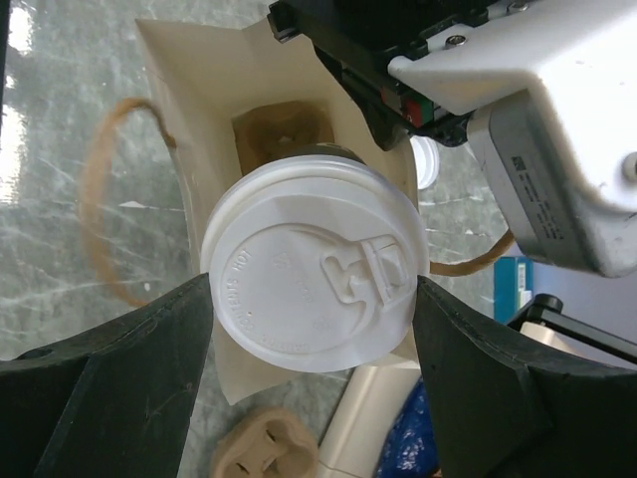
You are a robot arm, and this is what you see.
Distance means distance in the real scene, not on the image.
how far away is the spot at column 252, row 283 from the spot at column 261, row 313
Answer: 1.2 cm.
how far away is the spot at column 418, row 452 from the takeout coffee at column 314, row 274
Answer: 44.9 cm.
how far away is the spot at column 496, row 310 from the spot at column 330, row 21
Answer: 63.8 cm.
